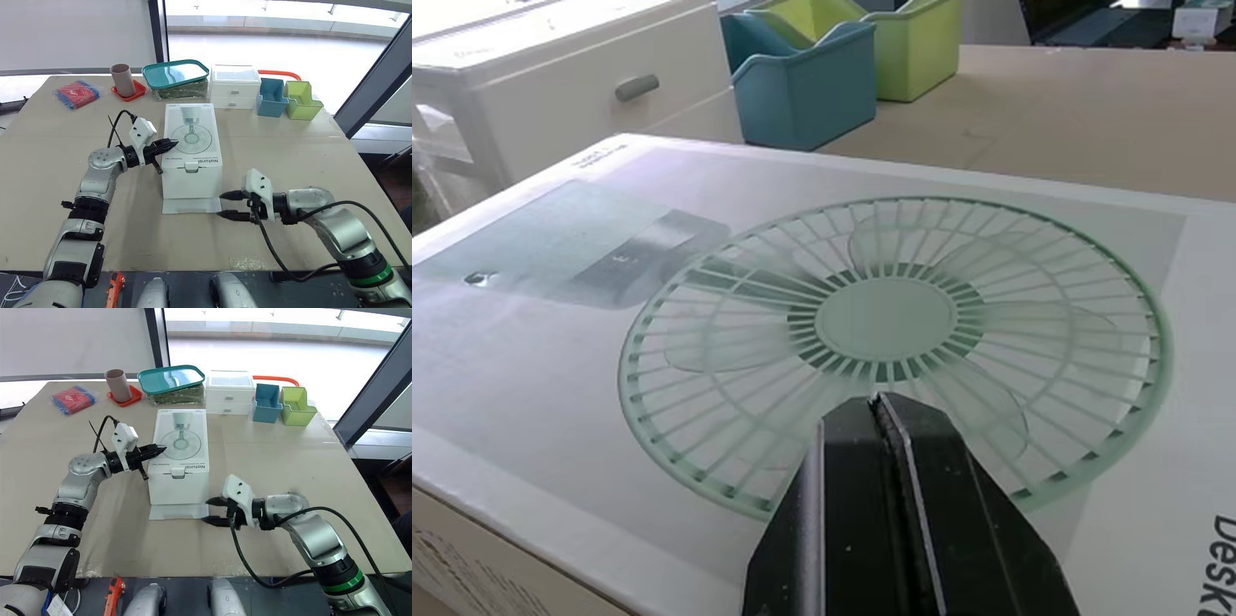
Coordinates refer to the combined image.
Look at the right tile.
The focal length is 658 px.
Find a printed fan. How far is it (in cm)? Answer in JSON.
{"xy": [974, 311], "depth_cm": 13.6}
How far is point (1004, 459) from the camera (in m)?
0.105
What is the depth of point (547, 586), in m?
0.111
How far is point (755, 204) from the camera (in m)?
0.185
